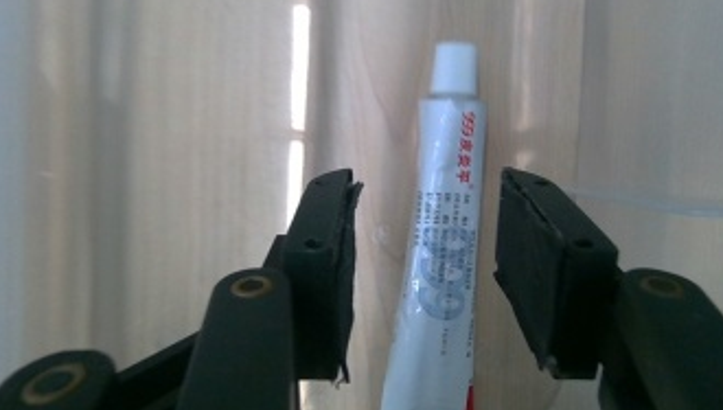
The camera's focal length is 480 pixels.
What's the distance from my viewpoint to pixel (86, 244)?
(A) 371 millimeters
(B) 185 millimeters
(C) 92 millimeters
B
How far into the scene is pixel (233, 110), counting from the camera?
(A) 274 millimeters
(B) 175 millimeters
B
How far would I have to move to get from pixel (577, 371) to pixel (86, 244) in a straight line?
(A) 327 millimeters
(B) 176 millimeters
B
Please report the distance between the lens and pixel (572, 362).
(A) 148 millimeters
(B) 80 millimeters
B
